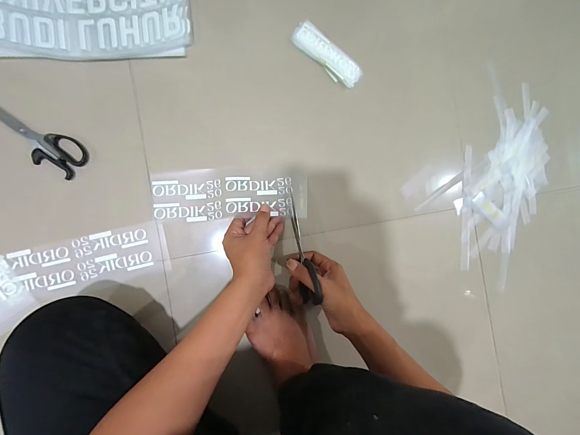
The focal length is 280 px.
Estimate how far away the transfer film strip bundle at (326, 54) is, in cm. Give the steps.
Opposite edges: (295, 27), (357, 82)
Actual span parallel to the image plane ≈ 15.3 cm
Span in the image = √((357 - 295)² + (82 - 27)²) = 83 px
Depth = focal length · actual span / span in the image = 280 · 15.3 / 83 = 51.6 cm
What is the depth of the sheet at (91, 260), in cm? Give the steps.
Opposite edges: (13, 279), (162, 245)
Actual span parallel to the image plane ≈ 25.7 cm
Span in the image = √((162 - 13)² + (279 - 245)²) = 153 px
Depth = focal length · actual span / span in the image = 280 · 25.7 / 153 = 47.0 cm
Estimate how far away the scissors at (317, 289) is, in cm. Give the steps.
Opposite edges: (291, 188), (314, 305)
Actual span parallel to the image plane ≈ 20.4 cm
Span in the image = √((314 - 291)² + (305 - 188)²) = 119 px
Depth = focal length · actual span / span in the image = 280 · 20.4 / 119 = 48.0 cm
